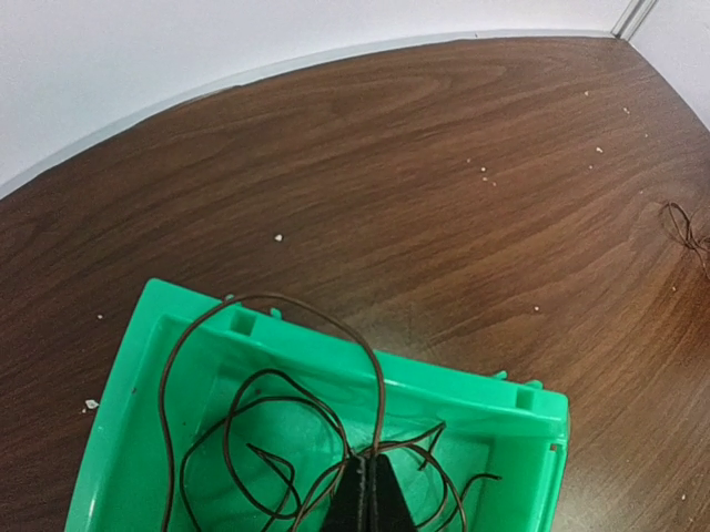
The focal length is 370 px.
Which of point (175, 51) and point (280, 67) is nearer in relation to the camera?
point (175, 51)

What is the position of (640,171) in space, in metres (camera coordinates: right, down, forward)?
(0.260, -0.100, 0.276)

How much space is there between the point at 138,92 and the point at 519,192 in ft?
0.953

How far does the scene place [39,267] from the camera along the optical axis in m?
0.173

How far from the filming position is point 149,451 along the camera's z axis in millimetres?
103

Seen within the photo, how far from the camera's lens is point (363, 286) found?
0.646ft

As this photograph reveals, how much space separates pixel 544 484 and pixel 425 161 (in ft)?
0.652

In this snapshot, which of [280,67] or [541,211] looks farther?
[280,67]

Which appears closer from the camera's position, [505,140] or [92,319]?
[92,319]

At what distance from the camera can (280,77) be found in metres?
0.252

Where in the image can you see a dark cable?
[266, 296]

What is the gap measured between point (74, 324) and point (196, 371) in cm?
9.7

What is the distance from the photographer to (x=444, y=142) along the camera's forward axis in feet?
0.804

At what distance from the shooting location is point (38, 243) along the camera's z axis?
0.178 metres

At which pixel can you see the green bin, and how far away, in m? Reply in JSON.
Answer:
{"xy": [521, 405], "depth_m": 0.105}

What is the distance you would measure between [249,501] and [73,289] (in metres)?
0.152

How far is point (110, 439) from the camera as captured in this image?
0.274 ft

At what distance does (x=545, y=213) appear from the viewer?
0.235 m

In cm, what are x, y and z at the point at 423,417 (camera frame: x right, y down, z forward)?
(2.4, 5.7, 14.3)
